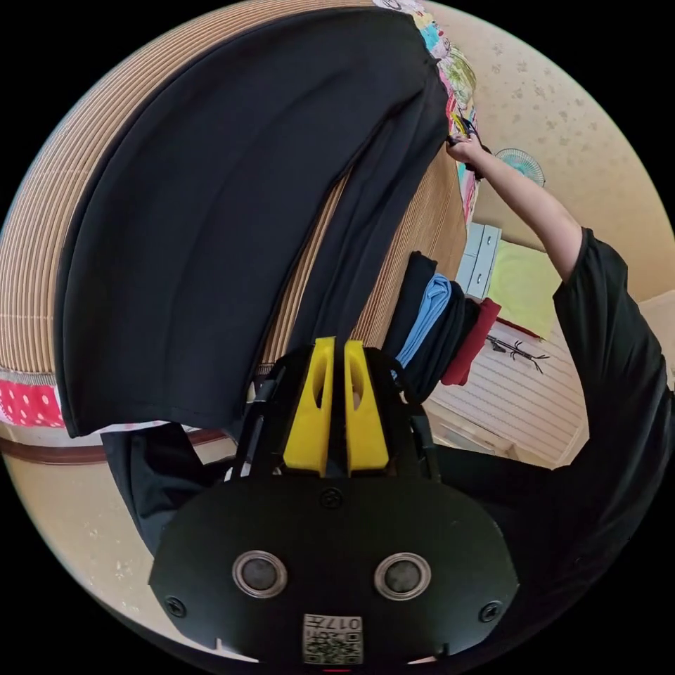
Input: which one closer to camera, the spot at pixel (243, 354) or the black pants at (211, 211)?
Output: the black pants at (211, 211)
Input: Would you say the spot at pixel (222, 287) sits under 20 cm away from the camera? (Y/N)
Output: Y
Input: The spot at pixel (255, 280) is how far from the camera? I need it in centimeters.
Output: ~14.9 cm
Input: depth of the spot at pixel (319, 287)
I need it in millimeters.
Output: ~219 mm
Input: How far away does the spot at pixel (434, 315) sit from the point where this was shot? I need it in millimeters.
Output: ~412 mm
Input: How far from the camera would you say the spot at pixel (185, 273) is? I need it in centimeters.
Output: ~10.9 cm
